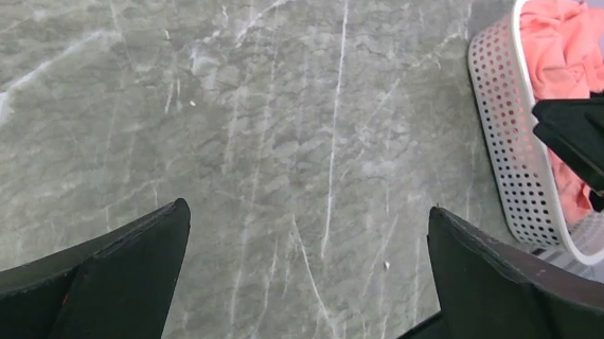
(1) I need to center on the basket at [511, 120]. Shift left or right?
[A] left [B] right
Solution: B
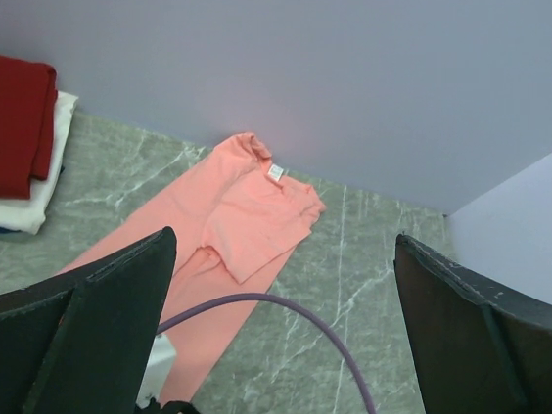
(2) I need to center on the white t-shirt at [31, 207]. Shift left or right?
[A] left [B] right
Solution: A
